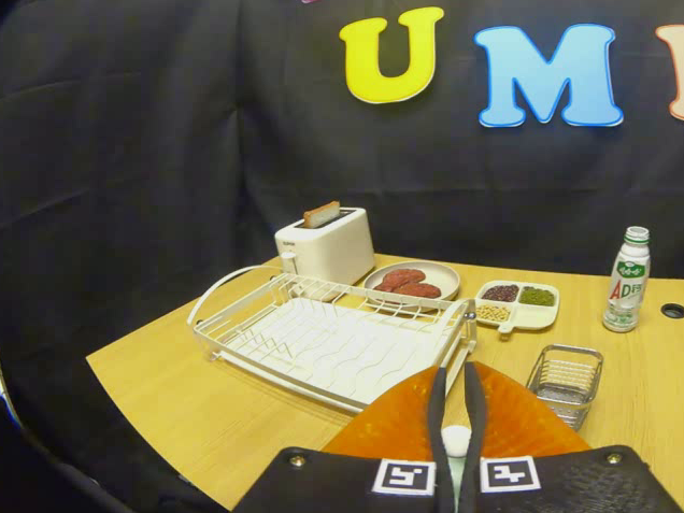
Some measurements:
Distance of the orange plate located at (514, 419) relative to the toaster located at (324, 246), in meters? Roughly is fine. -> From the toaster located at (324, 246) to the orange plate located at (514, 419) it is 0.60 m.
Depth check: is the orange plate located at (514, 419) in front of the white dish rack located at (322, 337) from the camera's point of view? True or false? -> True
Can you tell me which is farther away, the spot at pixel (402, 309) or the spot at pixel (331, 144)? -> Out of the spot at pixel (402, 309) and the spot at pixel (331, 144), the one further from the camera is the spot at pixel (331, 144).
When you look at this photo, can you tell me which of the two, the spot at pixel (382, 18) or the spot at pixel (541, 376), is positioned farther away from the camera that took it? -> Seen from the camera, of the spot at pixel (382, 18) and the spot at pixel (541, 376) the further one is the spot at pixel (382, 18).
